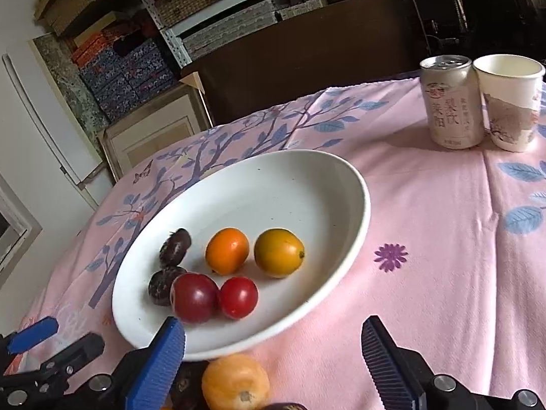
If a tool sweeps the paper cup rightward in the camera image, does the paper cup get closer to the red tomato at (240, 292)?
No.
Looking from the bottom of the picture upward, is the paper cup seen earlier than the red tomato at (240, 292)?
No.
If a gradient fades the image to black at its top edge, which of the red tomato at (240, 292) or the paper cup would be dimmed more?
The paper cup.
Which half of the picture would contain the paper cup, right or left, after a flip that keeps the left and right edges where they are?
Right.
